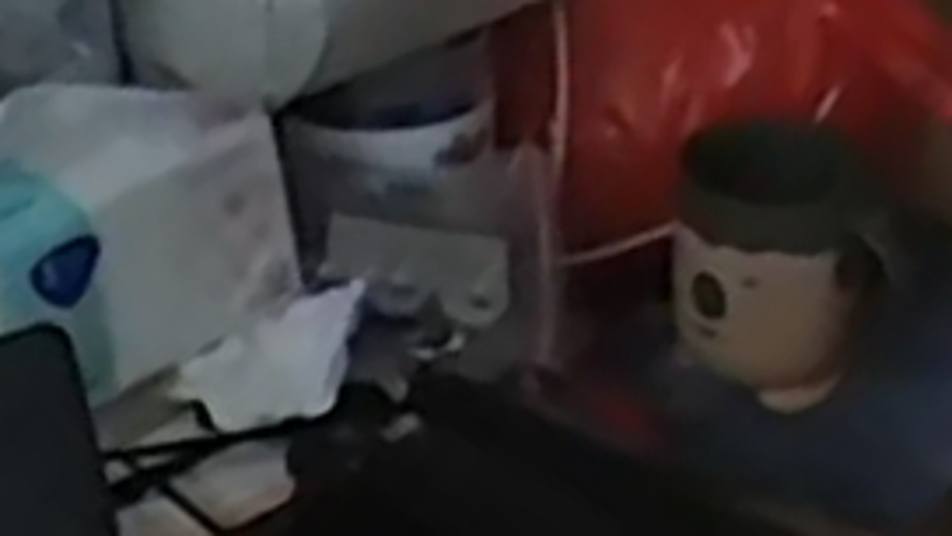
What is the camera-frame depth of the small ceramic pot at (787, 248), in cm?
96.5
